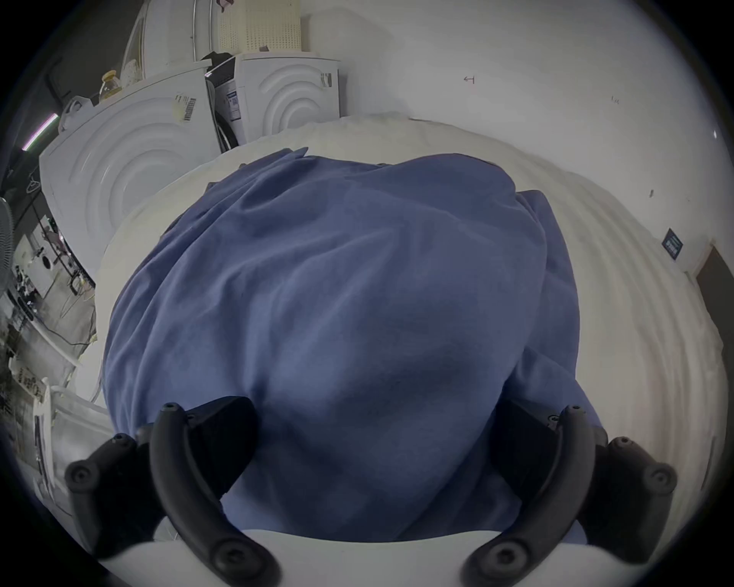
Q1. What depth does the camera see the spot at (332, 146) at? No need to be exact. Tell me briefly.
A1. Approximately 330 mm.

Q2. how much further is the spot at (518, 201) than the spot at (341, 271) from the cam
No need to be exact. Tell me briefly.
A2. I'd say 34 mm.

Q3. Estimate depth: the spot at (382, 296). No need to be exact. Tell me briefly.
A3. Roughly 109 mm.

